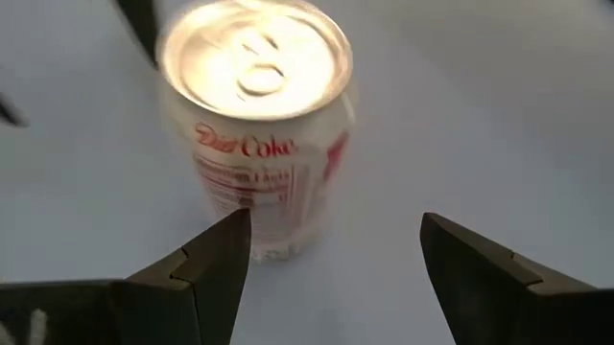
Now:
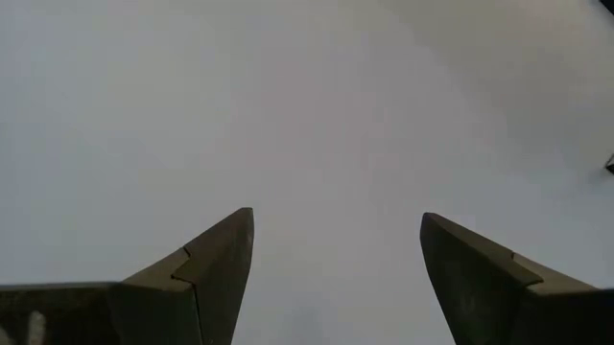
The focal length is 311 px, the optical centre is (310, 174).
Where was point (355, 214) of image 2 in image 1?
[405, 318]
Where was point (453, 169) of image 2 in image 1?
[518, 245]
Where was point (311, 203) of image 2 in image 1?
[348, 307]
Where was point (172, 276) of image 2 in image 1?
on the gripper
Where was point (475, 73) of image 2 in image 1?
[523, 121]
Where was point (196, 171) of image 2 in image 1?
hidden
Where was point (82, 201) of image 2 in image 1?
hidden
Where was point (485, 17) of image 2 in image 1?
[523, 56]
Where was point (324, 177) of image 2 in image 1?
[362, 269]
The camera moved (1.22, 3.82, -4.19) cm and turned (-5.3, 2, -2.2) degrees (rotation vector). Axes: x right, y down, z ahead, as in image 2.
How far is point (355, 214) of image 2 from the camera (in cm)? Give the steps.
In image 1: (405, 318)
Lens distortion: small
Without the rotation = (405, 318) rotated by (5.3, -2, 2.2) degrees = (385, 286)
Disparity in y = 286 - 214 = 72 px
Pixels from centre = 286 - 174 = 112 px
Depth = (focal length × move down - pixels from centre × move ahead) / disparity = (311 × 3.82 - 112 × (-4.19)) / 72 = (1188.02 - (-469.28)) / 72 = 1657.3 / 72 = 23.0 cm
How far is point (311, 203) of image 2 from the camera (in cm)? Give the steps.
In image 1: (348, 307)
Lens distortion: small
Without the rotation = (348, 307) rotated by (5.3, -2, 2.2) degrees = (332, 275)
Disparity in y = 275 - 203 = 72 px
Pixels from centre = 275 - 174 = 101 px
Depth = (focal length × move down - pixels from centre × move ahead) / disparity = (311 × 3.82 - 101 × (-4.19)) / 72 = (1188.02 - (-423.19)) / 72 = 1611.21 / 72 = 22.4 cm
